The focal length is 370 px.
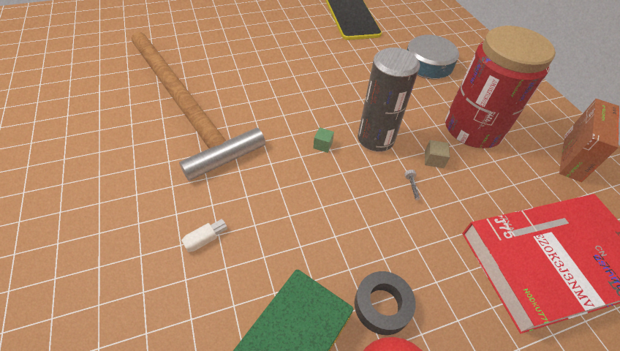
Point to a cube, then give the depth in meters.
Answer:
(323, 140), 0.489 meters

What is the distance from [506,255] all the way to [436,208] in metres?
0.10

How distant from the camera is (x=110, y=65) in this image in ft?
1.97

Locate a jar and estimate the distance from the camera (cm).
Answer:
(498, 85), 43.6 cm

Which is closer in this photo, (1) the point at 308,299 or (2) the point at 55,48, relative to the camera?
(1) the point at 308,299

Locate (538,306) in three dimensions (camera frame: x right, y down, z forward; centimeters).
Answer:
(22.3, 12.8, 35.7)

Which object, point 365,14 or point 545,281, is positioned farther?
point 365,14

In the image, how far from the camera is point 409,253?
417mm

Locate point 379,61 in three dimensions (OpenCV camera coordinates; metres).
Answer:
(0.079, -0.129, 0.414)

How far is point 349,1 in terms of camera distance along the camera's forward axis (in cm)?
74.6

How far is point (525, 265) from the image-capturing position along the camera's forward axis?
383 millimetres

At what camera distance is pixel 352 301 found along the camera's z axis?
14.97 inches

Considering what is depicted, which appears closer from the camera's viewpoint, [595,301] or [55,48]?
[595,301]

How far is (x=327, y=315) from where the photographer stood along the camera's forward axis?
34.1 cm

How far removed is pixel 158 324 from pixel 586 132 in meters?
0.55

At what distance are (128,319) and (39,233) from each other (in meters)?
0.15

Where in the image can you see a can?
[387,97]

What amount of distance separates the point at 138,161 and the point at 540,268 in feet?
1.61

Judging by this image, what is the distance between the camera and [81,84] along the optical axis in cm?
56.8

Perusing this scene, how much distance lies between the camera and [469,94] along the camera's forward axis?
1.556 ft
